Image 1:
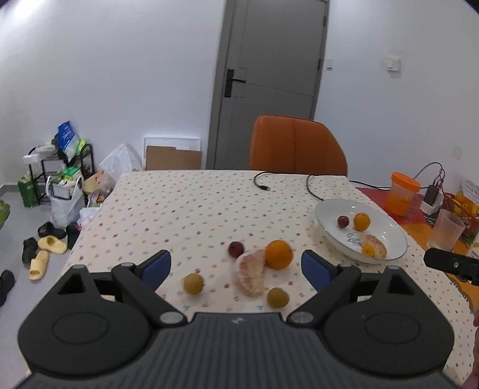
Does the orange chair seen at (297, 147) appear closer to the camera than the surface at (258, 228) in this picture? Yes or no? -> no
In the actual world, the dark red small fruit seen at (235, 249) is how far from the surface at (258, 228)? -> 9.4cm
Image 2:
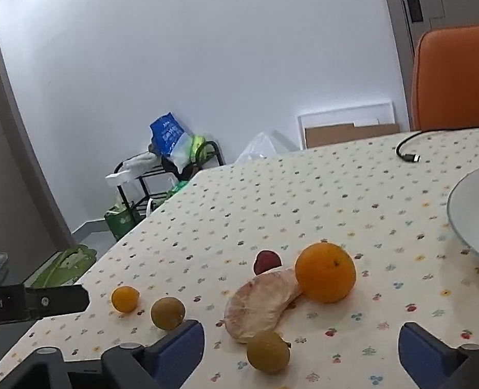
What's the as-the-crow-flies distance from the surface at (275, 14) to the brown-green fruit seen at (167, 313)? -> 170.1cm
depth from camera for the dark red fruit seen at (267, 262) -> 31.3cm
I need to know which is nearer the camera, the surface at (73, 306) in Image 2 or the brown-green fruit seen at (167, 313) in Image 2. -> the surface at (73, 306) in Image 2
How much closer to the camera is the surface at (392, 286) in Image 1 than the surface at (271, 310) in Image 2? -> 18.9cm
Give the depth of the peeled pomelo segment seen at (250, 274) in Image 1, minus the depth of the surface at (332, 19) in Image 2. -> -131.3cm
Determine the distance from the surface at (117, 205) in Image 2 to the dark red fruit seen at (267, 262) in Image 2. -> 220.8cm
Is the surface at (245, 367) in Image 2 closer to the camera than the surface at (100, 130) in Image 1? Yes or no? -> yes
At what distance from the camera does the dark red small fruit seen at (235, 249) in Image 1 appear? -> 32.2cm
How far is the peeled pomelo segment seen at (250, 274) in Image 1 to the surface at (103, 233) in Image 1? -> 25.0cm
